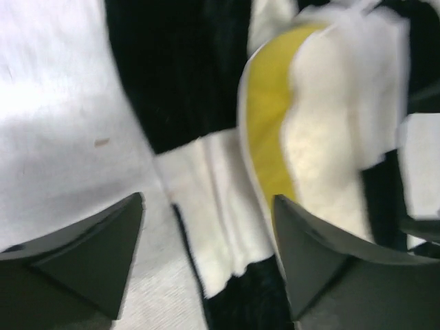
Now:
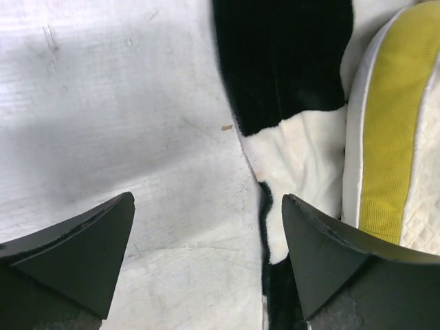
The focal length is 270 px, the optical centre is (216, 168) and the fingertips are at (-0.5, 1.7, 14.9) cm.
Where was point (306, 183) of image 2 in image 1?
[223, 205]
